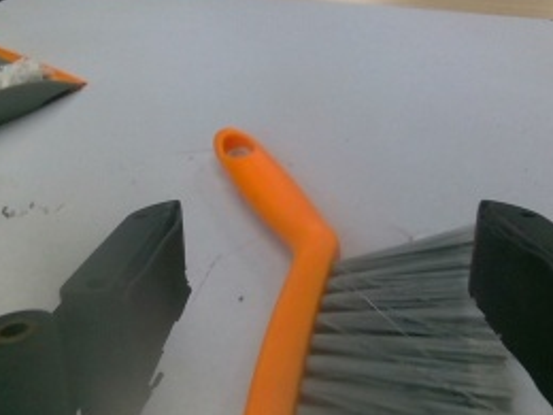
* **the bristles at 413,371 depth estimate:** 15.6 centimetres
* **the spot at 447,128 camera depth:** 25.1 centimetres
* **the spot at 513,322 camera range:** 8.3 centimetres
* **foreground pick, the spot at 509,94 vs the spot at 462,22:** the spot at 509,94
